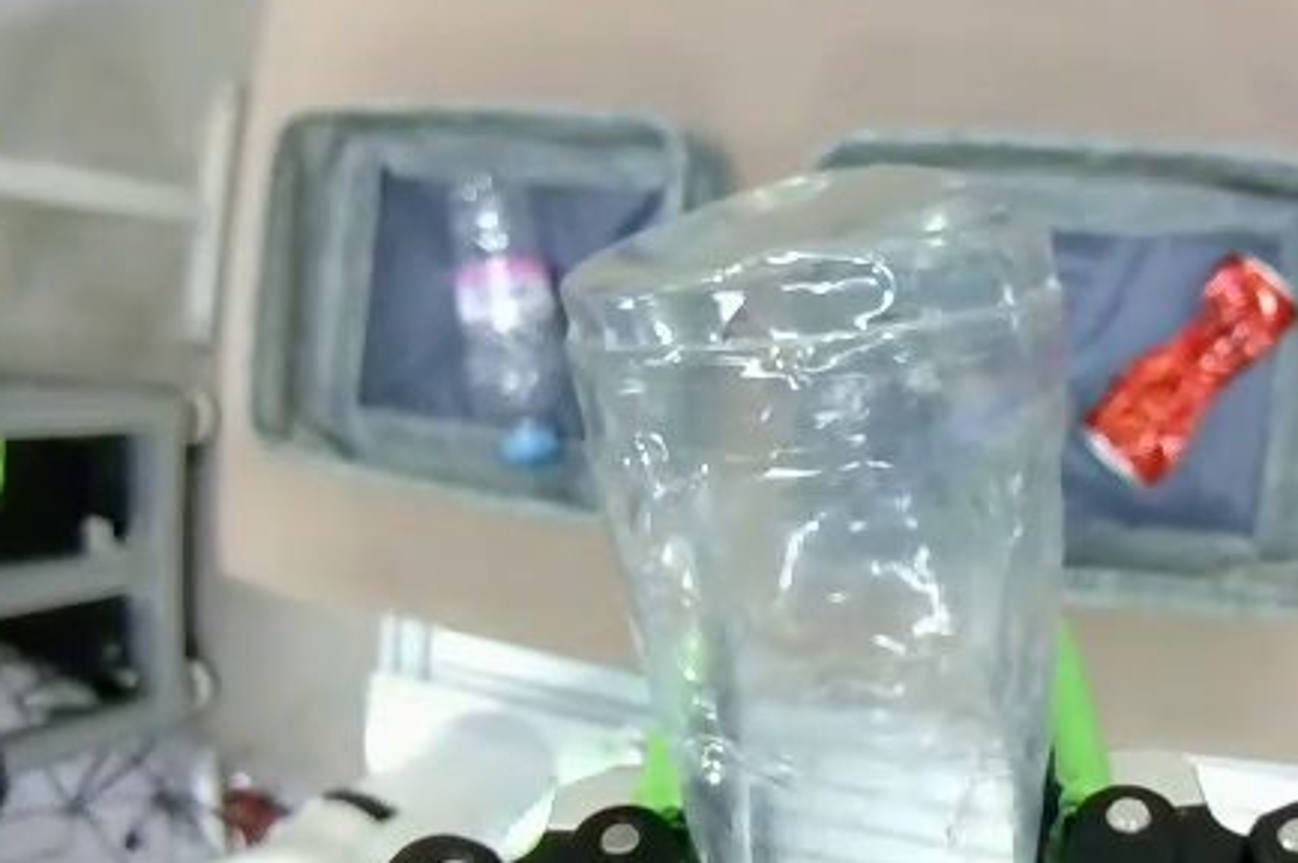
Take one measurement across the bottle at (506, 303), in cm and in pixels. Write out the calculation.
True span ≈ 17.7 cm
Edges: (489, 179), (529, 464)
Apparent span = √((529 − 489)² + (464 − 179)²) = 288 px
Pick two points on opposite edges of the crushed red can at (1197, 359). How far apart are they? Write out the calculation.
True span ≈ 12.7 cm
Edges: (1110, 464), (1272, 271)
Apparent span = √((1272 − 1110)² + (464 − 271)²) = 252 px
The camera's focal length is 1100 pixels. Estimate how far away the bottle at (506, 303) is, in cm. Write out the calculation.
Distance = focal length × true span ÷ apparent span = 1100 × 17.7 ÷ 288 = 67.6 cm
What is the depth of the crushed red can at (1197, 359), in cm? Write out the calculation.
Distance = focal length × true span ÷ apparent span = 1100 × 12.7 ÷ 252 = 55.4 cm
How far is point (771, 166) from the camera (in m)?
0.63
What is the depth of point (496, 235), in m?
0.63
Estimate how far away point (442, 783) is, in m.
0.74
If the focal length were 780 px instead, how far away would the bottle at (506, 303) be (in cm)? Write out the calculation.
Distance = focal length × true span ÷ apparent span = 780 × 17.7 ÷ 288 = 47.9 cm
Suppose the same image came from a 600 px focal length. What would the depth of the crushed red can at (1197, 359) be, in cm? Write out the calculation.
Distance = focal length × true span ÷ apparent span = 600 × 12.7 ÷ 252 = 30.2 cm
